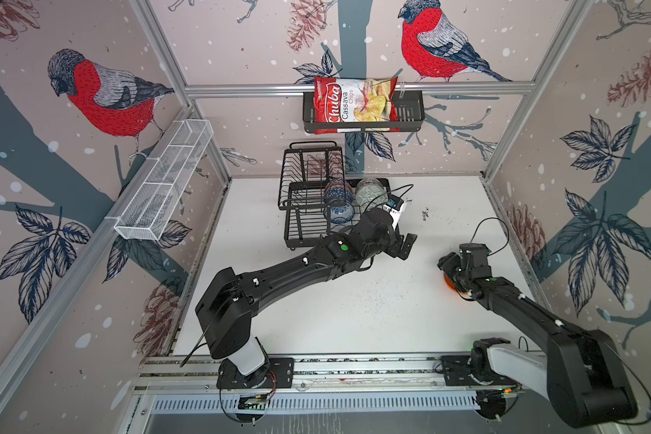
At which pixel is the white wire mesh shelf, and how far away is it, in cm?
(150, 207), 73.0 cm
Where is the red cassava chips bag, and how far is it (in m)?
(337, 99), 0.908 m
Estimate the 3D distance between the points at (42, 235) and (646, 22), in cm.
133.1
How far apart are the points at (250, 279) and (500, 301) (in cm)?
51.8
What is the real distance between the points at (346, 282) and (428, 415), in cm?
40.2
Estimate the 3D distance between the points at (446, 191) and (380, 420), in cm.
87.8
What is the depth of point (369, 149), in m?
1.212
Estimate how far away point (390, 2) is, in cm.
80.9
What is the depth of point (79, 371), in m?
0.585
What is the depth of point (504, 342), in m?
0.658
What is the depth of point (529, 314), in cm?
51.7
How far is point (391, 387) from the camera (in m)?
0.723
